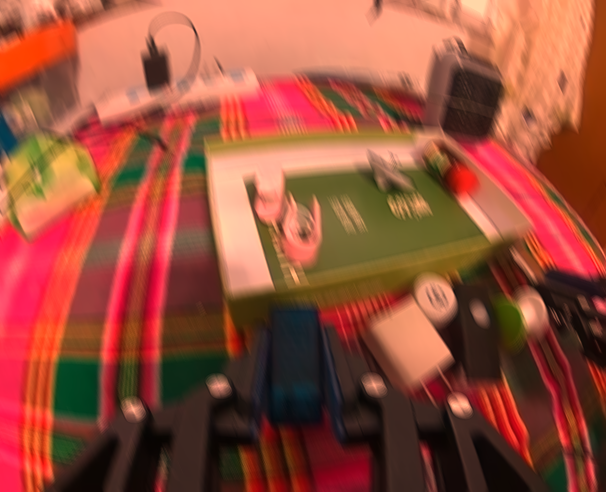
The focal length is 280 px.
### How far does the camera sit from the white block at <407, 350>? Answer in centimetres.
around 12.1 centimeters

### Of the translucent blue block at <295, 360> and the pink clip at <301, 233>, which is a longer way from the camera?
the pink clip

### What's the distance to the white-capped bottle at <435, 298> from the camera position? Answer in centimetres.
around 14.3 centimeters

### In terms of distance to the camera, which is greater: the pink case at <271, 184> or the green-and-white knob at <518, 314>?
the pink case

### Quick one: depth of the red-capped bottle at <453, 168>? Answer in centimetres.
around 22.9 centimeters

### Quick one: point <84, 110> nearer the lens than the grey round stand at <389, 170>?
nope

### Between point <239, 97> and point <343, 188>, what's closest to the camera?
point <343, 188>

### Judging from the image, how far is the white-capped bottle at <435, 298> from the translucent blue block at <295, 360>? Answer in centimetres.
around 8.8 centimeters

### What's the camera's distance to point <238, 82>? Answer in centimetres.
around 36.1 centimeters

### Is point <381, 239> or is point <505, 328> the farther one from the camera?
point <381, 239>

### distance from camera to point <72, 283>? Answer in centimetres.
around 14.7 centimeters

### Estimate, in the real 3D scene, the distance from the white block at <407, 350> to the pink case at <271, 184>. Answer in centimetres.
around 13.0 centimeters

